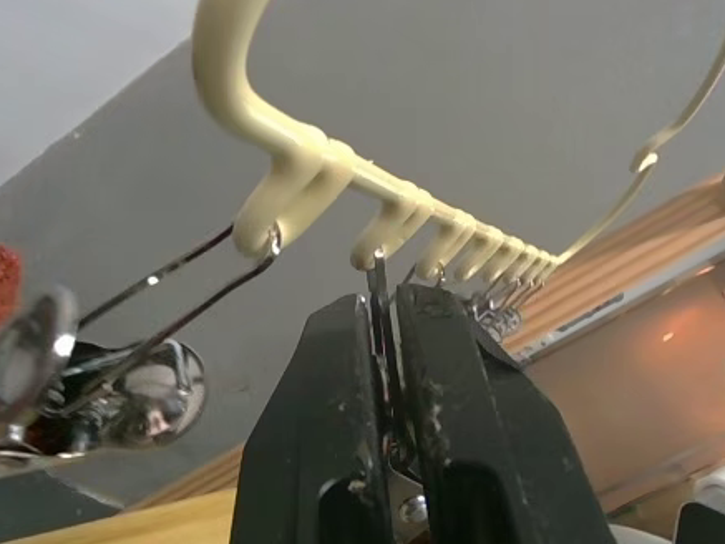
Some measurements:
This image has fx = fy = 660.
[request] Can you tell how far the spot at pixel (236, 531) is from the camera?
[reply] It's 66 millimetres away.
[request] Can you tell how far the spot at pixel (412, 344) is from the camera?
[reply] It's 81 millimetres away.
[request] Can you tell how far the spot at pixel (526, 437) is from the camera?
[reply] It's 69 millimetres away.
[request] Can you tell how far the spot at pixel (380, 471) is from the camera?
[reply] It's 67 millimetres away.
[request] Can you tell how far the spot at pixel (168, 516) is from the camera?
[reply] It's 438 millimetres away.
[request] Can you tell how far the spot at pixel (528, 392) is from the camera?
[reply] It's 75 millimetres away.
